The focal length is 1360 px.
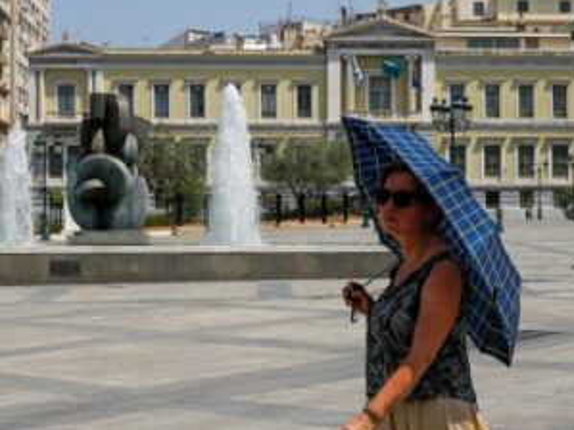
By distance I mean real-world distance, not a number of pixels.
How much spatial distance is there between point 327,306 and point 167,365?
18.4ft

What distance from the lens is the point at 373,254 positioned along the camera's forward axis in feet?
69.8

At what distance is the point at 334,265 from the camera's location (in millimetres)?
21099

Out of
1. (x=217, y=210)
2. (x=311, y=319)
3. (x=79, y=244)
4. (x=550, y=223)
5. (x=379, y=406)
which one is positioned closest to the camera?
(x=379, y=406)

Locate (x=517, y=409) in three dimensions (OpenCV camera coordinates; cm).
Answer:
(143, 121, 837)

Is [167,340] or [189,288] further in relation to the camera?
[189,288]

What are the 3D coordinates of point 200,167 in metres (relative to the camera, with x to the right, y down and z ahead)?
(-4.15, -2.25, 65.51)

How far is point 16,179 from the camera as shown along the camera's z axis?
44647 millimetres

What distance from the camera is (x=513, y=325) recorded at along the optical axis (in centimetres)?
362

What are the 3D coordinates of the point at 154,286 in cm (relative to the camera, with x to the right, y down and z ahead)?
(-194, 106, 1993)

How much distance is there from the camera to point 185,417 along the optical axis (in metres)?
8.32

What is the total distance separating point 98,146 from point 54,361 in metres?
12.7

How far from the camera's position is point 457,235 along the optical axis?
3501 millimetres

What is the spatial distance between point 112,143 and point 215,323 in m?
9.81

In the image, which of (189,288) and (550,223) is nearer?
(189,288)

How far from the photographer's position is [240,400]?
8.94 metres

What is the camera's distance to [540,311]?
49.8 feet

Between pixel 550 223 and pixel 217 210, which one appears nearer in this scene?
pixel 217 210

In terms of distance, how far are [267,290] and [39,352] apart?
7.33 m

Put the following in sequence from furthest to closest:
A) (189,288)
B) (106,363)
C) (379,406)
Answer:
1. (189,288)
2. (106,363)
3. (379,406)

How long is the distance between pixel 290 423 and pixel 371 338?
4.37 meters

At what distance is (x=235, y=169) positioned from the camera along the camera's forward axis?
35275mm

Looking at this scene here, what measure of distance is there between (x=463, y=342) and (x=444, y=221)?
35 cm
